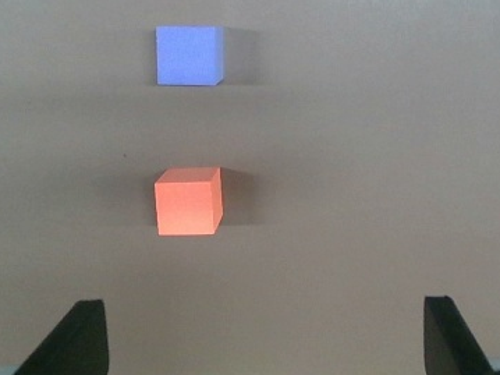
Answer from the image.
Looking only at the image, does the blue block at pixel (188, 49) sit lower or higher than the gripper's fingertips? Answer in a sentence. The blue block at pixel (188, 49) is higher in the image.
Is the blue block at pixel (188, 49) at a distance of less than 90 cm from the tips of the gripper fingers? Yes
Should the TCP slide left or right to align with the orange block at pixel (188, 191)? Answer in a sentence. Relative to my fingers, the orange block at pixel (188, 191) is on my left.
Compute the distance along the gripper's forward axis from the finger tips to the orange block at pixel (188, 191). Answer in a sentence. Along where the gripper points, the separation between its tips and the orange block at pixel (188, 191) is 41.4 cm.
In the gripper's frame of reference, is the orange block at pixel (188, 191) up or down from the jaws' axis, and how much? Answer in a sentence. The TCP, moving up or down in the gripper frame to center on the orange block at pixel (188, 191), needs to go 7.6 cm down.
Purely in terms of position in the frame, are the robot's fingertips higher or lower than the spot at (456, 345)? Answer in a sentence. In the frame, the robot's fingertips appear higher than the spot at (456, 345).
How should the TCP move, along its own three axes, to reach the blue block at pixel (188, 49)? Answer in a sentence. The fingertips will meet the blue block at pixel (188, 49) after a gripper-frame move of 10.0 cm left, 7.7 cm up and 39.8 cm forward.
